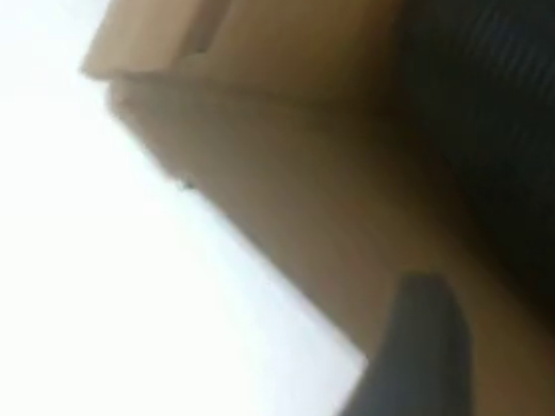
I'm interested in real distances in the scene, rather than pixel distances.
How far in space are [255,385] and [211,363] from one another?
0.022 m

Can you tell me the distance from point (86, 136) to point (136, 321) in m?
0.079

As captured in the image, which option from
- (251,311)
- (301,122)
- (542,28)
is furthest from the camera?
(251,311)

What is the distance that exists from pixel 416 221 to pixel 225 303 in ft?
0.527

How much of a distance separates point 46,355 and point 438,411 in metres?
0.411

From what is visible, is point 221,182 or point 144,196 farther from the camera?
point 144,196

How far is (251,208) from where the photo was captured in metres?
0.237

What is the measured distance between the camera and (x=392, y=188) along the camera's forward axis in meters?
0.276

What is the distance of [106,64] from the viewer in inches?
10.11

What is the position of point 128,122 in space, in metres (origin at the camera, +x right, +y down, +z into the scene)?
(-0.031, -0.018, 0.251)

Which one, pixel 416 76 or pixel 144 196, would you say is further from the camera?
pixel 144 196

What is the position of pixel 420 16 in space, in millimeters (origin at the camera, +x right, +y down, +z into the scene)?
(33, -43, 269)

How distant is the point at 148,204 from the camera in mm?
446

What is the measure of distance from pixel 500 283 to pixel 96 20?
0.267 m

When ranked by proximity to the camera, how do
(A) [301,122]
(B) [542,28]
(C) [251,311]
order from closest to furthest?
(B) [542,28], (A) [301,122], (C) [251,311]

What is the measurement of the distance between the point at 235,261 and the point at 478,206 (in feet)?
0.547

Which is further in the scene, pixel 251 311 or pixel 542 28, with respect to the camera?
pixel 251 311

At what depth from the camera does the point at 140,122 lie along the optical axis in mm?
249

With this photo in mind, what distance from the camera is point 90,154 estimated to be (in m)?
0.470

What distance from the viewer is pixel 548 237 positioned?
0.238 meters

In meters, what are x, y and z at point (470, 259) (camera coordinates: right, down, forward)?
(0.042, 0.011, 0.257)

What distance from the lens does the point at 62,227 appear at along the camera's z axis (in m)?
0.478

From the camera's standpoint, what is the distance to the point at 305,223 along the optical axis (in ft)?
0.791
